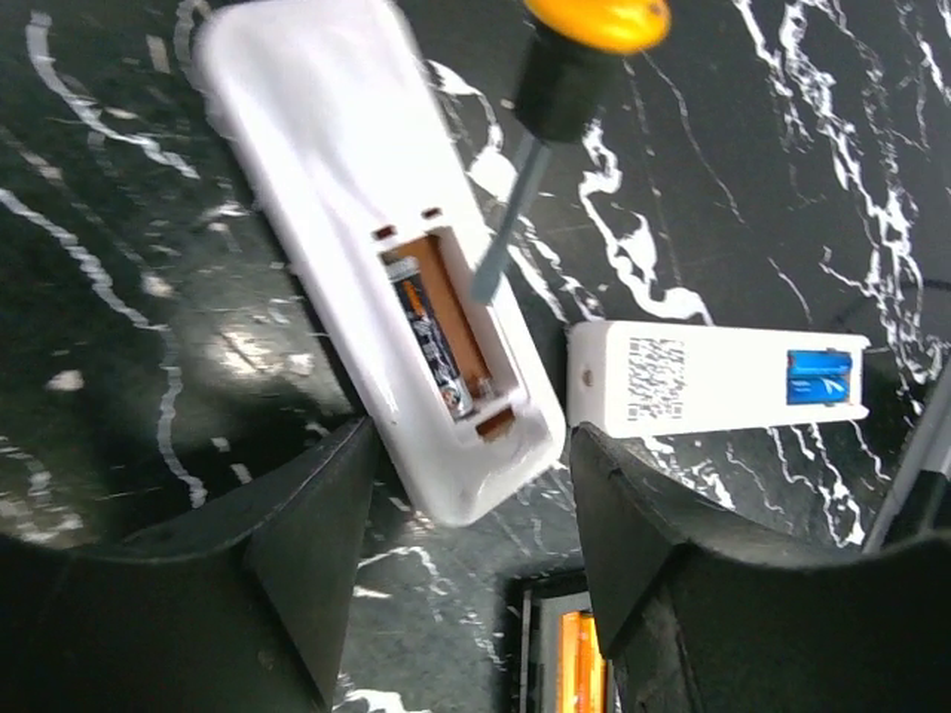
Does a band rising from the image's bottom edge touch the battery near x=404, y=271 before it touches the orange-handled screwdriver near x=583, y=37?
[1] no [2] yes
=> [2]
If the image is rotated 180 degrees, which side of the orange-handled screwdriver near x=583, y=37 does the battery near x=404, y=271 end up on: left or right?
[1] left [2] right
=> [2]
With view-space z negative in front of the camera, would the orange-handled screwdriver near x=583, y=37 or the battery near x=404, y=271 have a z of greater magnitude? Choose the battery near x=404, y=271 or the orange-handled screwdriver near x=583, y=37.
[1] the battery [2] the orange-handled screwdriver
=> [1]
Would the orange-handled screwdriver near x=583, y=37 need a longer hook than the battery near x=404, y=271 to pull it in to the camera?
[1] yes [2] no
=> [2]
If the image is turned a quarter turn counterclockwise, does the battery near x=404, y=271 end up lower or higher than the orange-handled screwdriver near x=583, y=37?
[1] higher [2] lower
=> [2]
